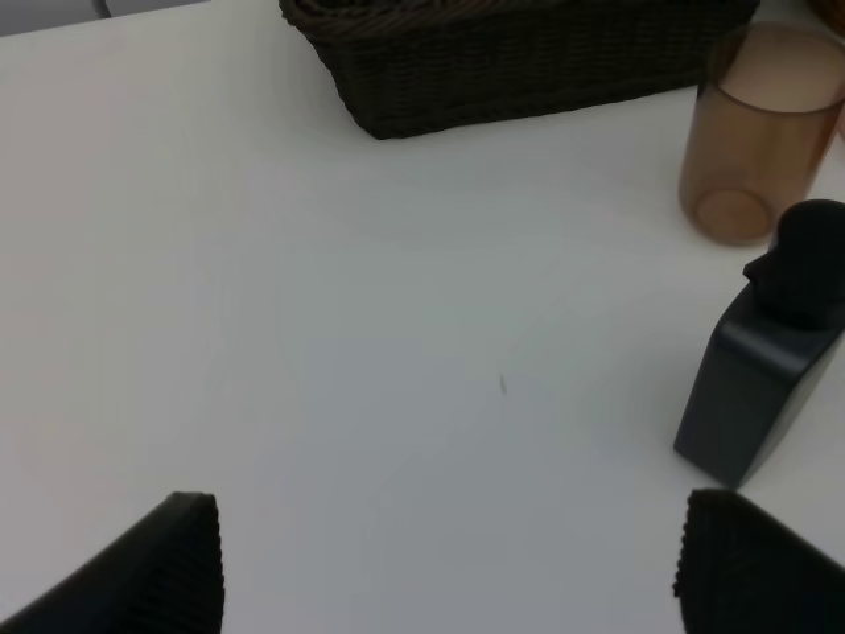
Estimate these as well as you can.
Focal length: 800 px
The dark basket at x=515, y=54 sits 0.379 meters from the gripper's fingertips.
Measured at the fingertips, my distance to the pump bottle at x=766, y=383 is 0.197 meters.
